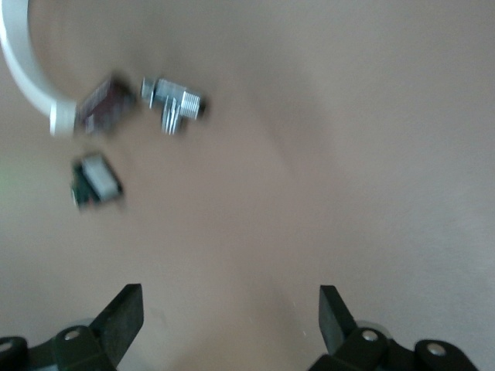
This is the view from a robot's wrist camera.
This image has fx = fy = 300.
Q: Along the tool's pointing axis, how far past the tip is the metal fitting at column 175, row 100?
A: about 11.6 cm
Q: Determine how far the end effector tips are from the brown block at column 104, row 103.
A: about 23.1 cm
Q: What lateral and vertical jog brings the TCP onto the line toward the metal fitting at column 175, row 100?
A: 5.7 cm to the left, 13.1 cm up
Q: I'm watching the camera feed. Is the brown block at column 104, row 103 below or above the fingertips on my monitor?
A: above
